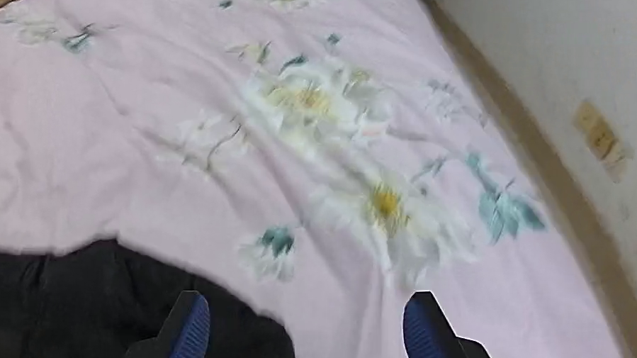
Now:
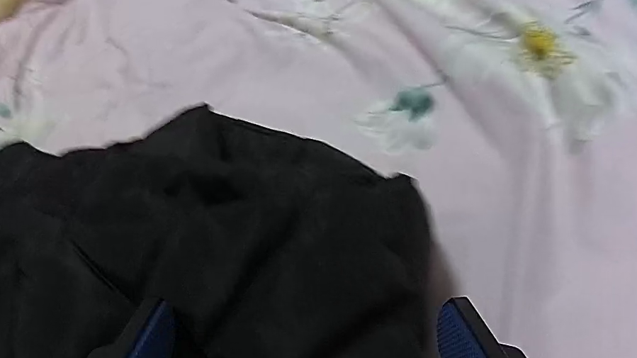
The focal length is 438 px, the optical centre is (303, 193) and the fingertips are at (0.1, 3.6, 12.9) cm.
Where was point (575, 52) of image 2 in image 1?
[413, 211]
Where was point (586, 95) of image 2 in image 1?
[417, 250]
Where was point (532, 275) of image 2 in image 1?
out of view
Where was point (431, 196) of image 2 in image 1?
[290, 320]
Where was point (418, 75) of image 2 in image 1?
[284, 216]
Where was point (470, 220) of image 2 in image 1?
[320, 340]
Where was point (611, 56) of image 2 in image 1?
[444, 213]
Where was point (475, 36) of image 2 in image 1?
[334, 190]
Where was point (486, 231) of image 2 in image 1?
[332, 349]
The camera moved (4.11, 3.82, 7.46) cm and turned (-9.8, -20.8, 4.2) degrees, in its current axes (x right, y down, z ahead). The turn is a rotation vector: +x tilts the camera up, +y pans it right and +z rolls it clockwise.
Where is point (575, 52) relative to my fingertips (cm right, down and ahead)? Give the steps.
Same point in image 1: (413, 211)
Lens distortion: too large to triangulate
Estimated depth ≈ 24.0 cm
Right of the camera ≈ 18.2 cm
Down from the camera ≈ -9.4 cm
Offset = (right, down, depth) - fingertips = (18.2, -9.4, 24.0) - (0.1, 3.6, 12.9) = (18.1, -13.0, 11.1) cm
Is that point where the fingertips would close? no
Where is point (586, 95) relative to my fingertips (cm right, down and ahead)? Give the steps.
Same point in image 1: (417, 250)
Lens distortion: too large to triangulate
Estimated depth ≈ 22.2 cm
Right of the camera ≈ 17.3 cm
Down from the camera ≈ -6.0 cm
Offset = (right, down, depth) - fingertips = (17.3, -6.0, 22.2) - (0.1, 3.6, 12.9) = (17.2, -9.6, 9.3) cm
Is that point where the fingertips would close? no
